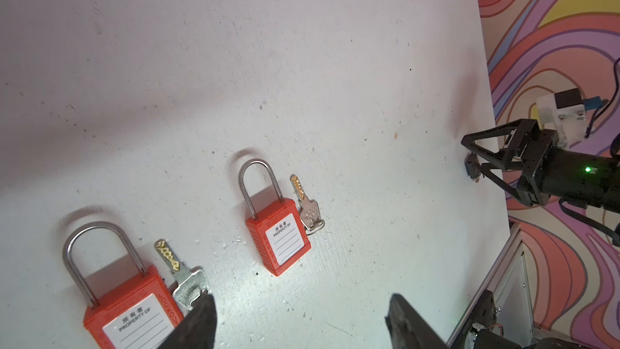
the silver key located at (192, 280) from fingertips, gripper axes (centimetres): left: 7.6, then down: 6.1, then forward: 6.8
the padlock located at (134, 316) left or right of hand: left
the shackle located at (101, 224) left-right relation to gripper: left
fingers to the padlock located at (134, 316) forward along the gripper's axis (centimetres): 3.4
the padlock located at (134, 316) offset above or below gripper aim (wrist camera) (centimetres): down: 5.0
